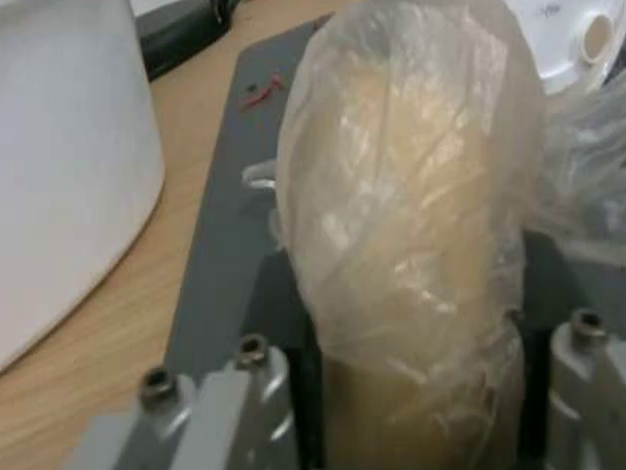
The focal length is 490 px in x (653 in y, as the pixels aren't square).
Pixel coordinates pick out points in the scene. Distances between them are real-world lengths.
Q: distance between the spot at pixel <240, 450> and the spot at pixel <457, 457>? Tell me briefly.
Somewhere around 3.8 cm.
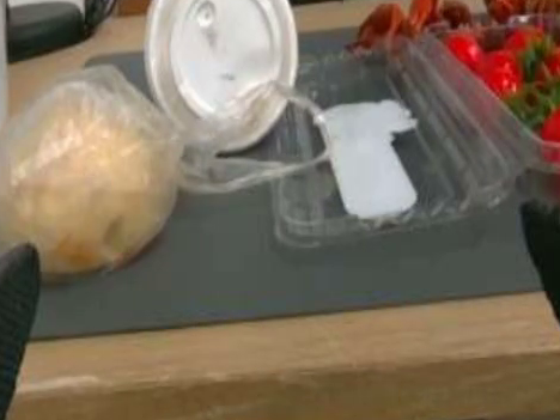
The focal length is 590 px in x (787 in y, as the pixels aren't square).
Q: distance between the spot at pixel <52, 70> and the spot at pixel <29, 210>? Tell me briefly.
Somewhere around 35.9 cm.
